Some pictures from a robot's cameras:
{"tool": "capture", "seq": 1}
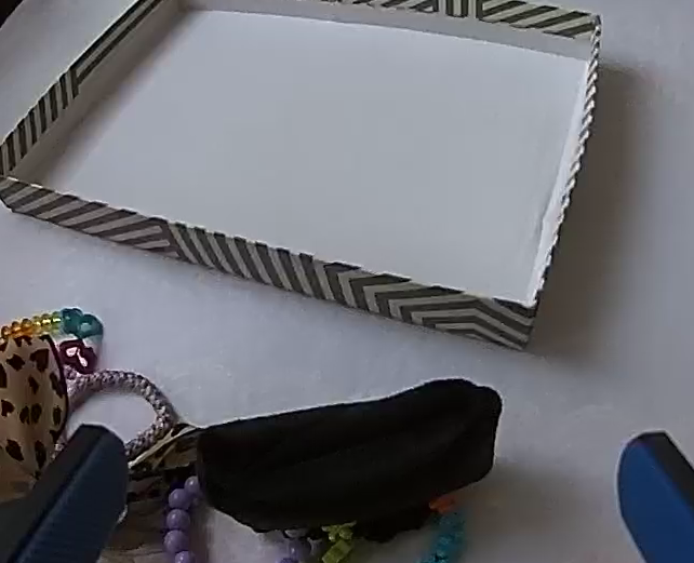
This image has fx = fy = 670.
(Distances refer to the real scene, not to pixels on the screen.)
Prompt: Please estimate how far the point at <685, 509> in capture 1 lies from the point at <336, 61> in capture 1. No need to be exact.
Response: approx. 39 centimeters

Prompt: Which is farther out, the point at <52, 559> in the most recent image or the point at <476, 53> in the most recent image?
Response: the point at <476, 53> in the most recent image

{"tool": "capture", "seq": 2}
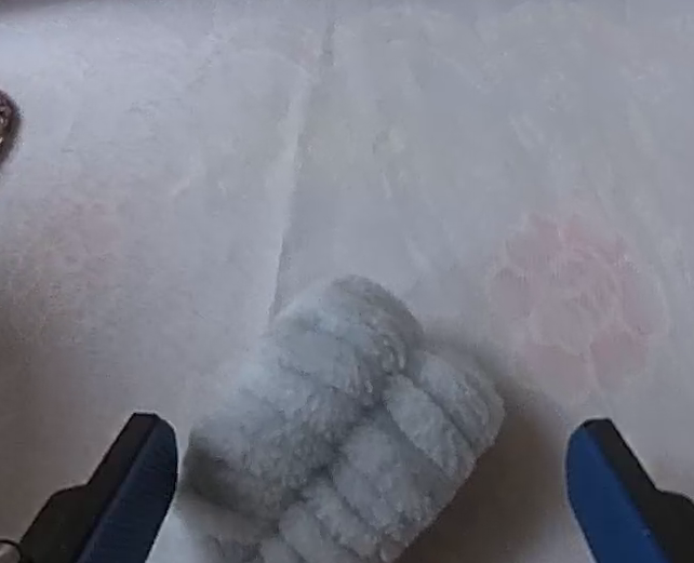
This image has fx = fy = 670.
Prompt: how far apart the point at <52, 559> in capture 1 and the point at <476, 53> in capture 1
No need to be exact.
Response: approx. 40 centimeters

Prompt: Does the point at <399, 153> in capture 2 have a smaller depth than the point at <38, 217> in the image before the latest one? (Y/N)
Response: Y

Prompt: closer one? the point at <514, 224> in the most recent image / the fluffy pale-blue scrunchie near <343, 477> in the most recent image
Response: the fluffy pale-blue scrunchie near <343, 477> in the most recent image

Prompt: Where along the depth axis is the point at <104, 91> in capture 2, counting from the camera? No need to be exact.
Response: approx. 21 centimeters

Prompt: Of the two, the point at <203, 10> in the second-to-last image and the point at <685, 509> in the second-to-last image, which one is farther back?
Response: the point at <203, 10> in the second-to-last image

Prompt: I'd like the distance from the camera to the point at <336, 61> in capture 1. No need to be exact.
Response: approx. 42 centimeters

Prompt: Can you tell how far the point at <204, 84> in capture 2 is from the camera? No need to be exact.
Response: approx. 20 centimeters

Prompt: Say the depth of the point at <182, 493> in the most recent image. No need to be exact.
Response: approx. 12 centimeters

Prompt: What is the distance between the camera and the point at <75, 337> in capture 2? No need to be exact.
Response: approx. 18 centimeters

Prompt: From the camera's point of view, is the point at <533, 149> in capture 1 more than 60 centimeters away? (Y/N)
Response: N

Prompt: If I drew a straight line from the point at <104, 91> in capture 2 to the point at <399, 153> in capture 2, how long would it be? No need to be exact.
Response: approx. 11 centimeters

